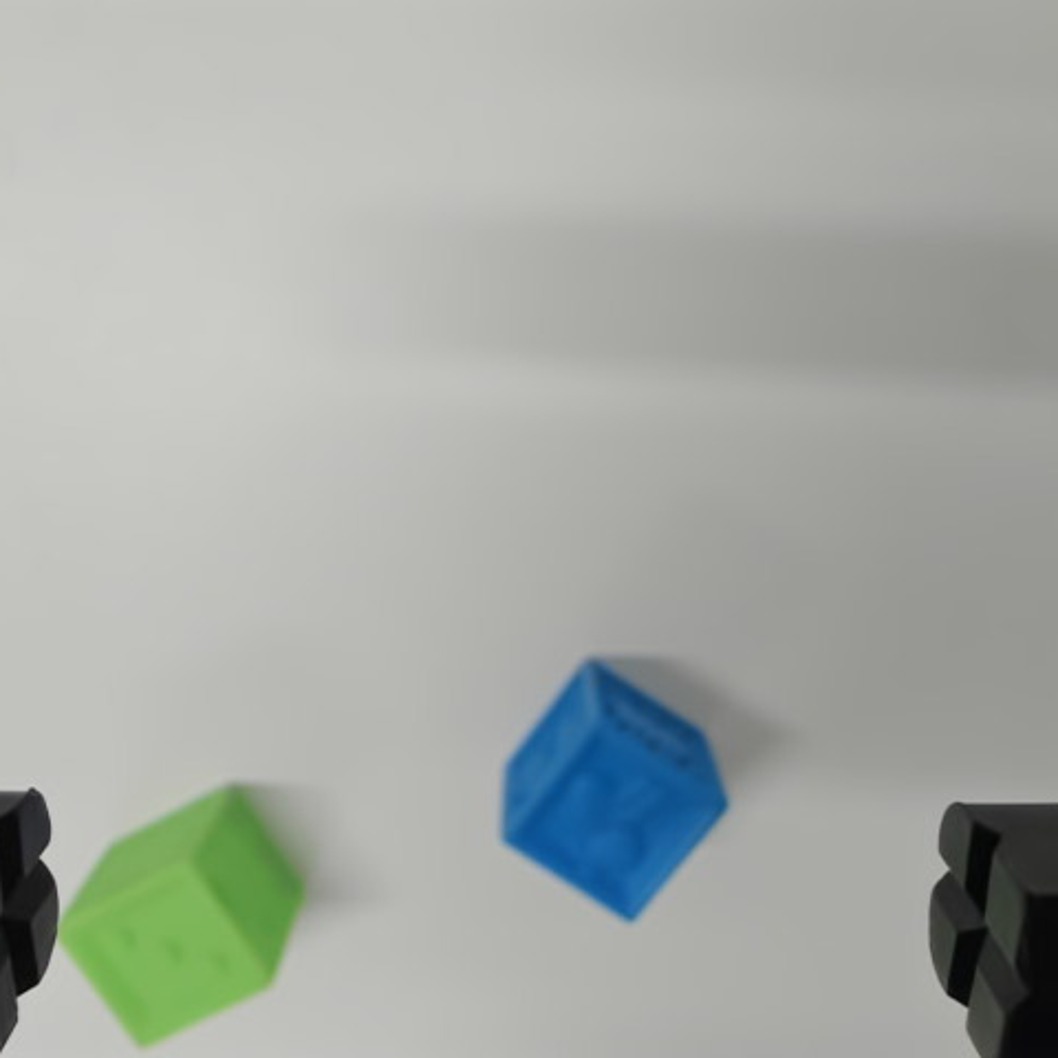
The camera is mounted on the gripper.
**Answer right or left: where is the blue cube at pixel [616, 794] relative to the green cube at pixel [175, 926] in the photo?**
right

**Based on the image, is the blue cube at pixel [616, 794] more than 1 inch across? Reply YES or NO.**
YES

